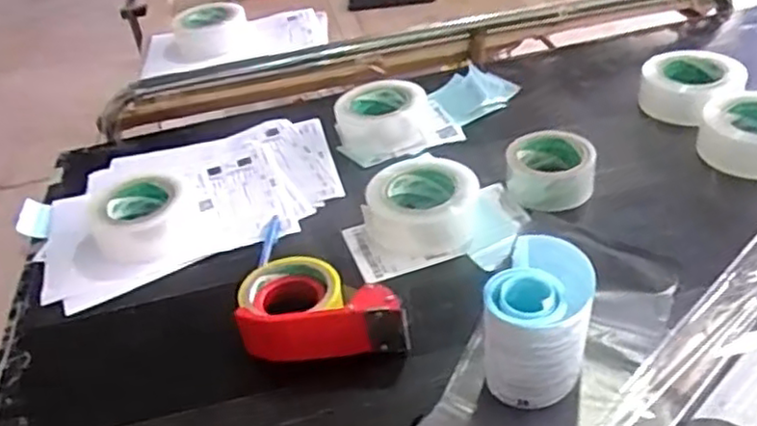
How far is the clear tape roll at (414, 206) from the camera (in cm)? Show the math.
Edge pixels: (362, 206), (475, 205)
True span ~ 13.1 cm
Span in pixels = sqrt((475 - 362)**2 + (206 - 205)**2) = 113 px
Focal length ~ 690 px
Distance from the camera = focal length * true span / span in pixels = 690 * 13.1 / 113 = 80.0 cm
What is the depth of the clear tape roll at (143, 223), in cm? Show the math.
Edge pixels: (87, 209), (185, 209)
True span ~ 11.8 cm
Span in pixels = 185 - 87 = 98 px
Distance from the camera = focal length * true span / span in pixels = 690 * 11.8 / 98 = 83.1 cm
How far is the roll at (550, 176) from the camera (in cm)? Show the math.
Edge pixels: (506, 171), (595, 171)
True span ~ 10.6 cm
Span in pixels = 595 - 506 = 89 px
Distance from the camera = focal length * true span / span in pixels = 690 * 10.6 / 89 = 82.2 cm
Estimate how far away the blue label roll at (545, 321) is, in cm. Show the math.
Edge pixels: (550, 235), (517, 407)
True span ~ 15.0 cm
Span in pixels = sqrt((550 - 517)**2 + (407 - 235)**2) = 175 px
Distance from the camera = focal length * true span / span in pixels = 690 * 15.0 / 175 = 59.1 cm
